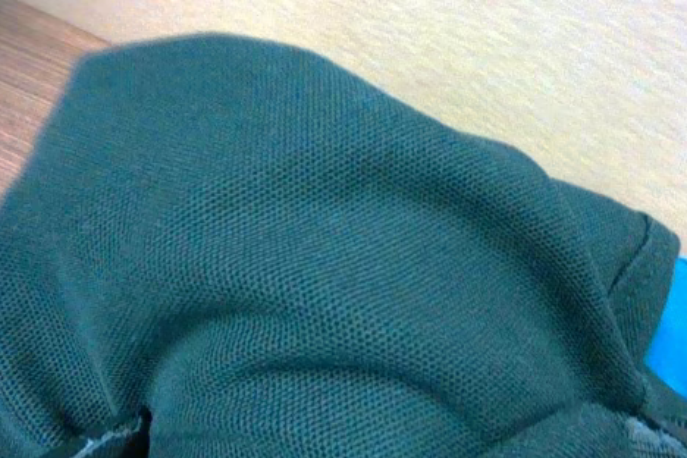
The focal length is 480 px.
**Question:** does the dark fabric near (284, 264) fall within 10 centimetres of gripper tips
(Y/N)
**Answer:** Y.

